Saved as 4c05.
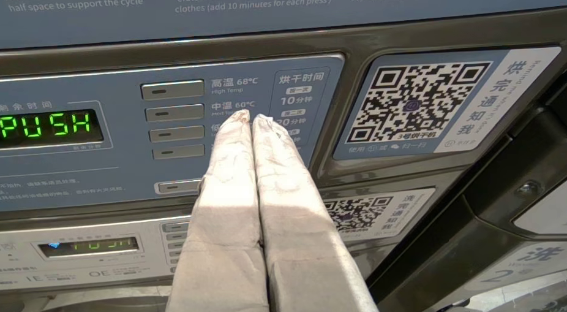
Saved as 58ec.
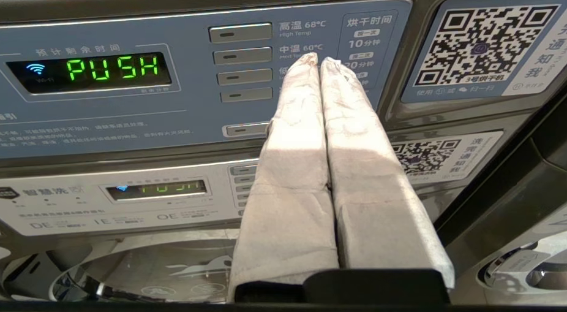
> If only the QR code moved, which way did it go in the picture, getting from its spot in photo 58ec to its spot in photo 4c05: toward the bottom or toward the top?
toward the bottom
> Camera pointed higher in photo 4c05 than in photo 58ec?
yes
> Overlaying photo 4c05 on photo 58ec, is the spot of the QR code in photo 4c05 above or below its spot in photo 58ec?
below
